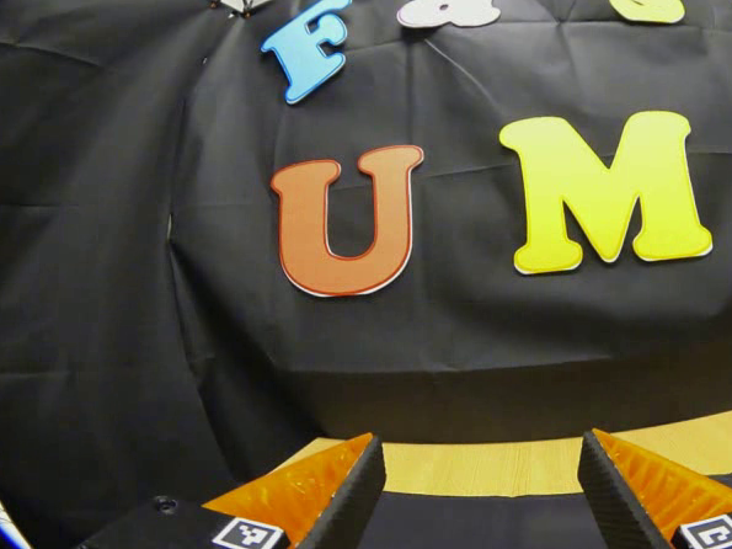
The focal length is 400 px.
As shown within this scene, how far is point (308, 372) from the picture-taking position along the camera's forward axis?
0.720 meters

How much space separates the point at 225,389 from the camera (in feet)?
2.633

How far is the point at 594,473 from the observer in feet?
0.340

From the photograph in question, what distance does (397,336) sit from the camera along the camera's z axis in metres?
0.666

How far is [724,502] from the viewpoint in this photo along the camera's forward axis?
0.176 ft

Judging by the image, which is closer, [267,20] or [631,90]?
[631,90]

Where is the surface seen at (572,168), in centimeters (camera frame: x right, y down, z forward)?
(32.3, -20.2, 55.1)

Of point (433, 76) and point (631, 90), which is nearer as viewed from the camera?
point (631, 90)

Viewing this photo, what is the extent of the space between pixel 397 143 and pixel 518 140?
0.222m

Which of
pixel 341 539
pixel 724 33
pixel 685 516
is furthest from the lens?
pixel 724 33

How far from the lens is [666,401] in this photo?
484 mm

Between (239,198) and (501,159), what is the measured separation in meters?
0.534

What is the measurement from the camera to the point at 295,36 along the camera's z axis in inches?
31.08

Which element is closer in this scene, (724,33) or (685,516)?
(685,516)

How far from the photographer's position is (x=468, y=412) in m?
0.622

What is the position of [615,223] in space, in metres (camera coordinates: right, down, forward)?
(0.387, -0.096, 0.523)

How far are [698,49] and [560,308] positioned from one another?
26.62 inches

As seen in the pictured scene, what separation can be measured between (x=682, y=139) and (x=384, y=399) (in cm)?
75.2

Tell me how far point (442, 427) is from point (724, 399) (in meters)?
0.526

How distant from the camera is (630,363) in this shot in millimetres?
508

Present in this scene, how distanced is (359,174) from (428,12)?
17.73 inches

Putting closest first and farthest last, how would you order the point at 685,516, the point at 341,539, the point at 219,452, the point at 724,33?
the point at 685,516, the point at 341,539, the point at 724,33, the point at 219,452

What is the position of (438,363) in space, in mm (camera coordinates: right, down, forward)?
(116, 169, 633)
